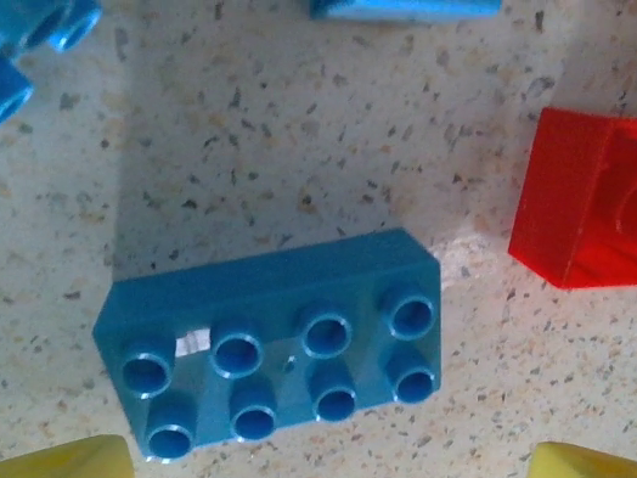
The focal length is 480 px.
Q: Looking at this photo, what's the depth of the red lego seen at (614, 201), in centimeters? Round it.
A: I'd estimate 9 centimeters.
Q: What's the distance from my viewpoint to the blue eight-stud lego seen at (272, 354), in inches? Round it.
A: I'd estimate 4 inches.
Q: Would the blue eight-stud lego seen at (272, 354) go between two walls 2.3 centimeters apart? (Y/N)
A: N
